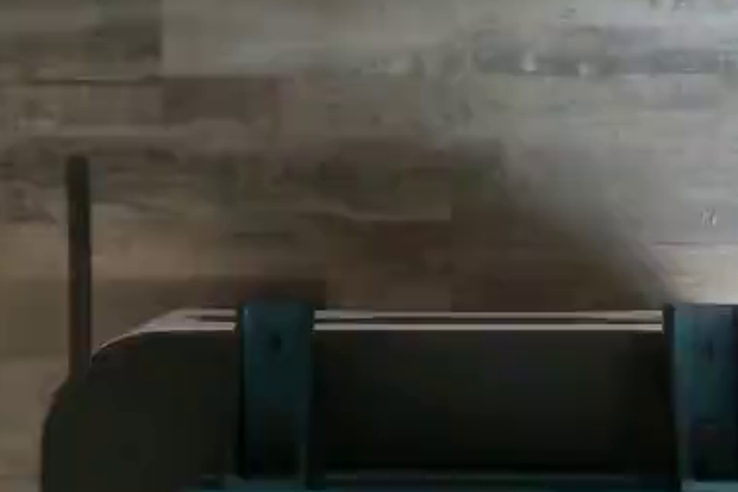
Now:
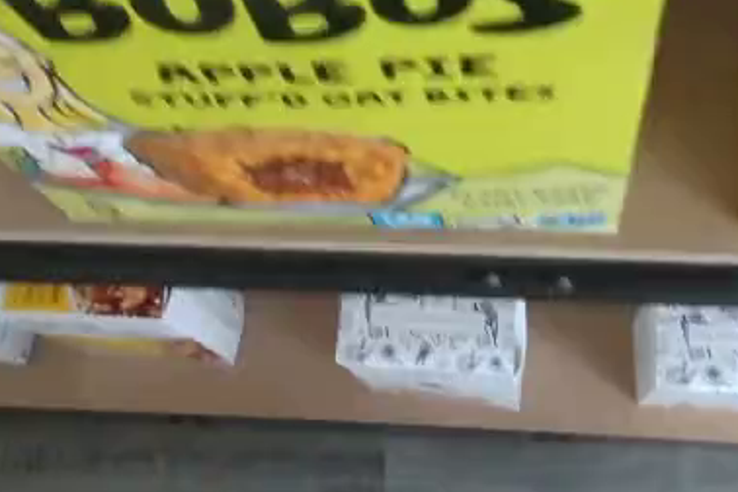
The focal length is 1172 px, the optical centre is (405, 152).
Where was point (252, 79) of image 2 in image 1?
out of view
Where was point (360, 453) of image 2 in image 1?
out of view
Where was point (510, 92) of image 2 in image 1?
out of view
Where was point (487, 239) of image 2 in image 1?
out of view
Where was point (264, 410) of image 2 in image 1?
out of view
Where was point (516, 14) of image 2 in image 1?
out of view
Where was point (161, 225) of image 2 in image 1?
out of view
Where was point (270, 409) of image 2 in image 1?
out of view
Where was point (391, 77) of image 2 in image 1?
out of view
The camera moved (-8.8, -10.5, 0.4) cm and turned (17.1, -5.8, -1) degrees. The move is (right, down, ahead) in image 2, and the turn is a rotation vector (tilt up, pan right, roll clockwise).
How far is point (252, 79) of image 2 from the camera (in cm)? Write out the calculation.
Match in image 1: out of view, so can't triangulate
Estimated depth ≈ 23.1 cm
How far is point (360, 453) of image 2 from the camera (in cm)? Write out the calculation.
Match in image 1: out of view, so can't triangulate
Estimated depth ≈ 102.5 cm
